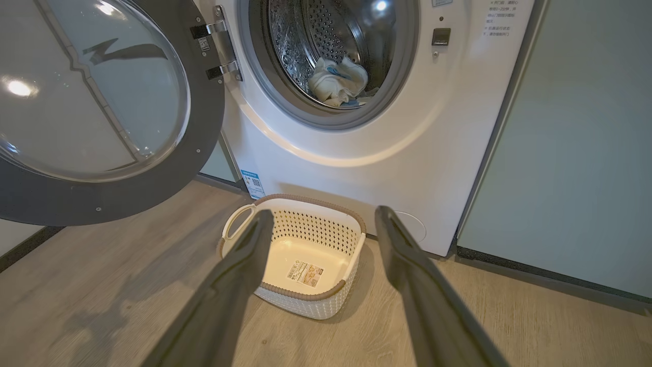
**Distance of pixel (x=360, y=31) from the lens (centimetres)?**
Estimated at 71.6 centimetres.

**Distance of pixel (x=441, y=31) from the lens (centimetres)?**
Estimated at 33.8 centimetres.

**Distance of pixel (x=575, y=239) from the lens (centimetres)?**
Estimated at 41.9 centimetres.

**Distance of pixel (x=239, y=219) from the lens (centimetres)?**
Estimated at 59.0 centimetres.

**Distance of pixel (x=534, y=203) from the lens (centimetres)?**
Estimated at 41.3 centimetres.

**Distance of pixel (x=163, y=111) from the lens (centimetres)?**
Estimated at 45.7 centimetres.

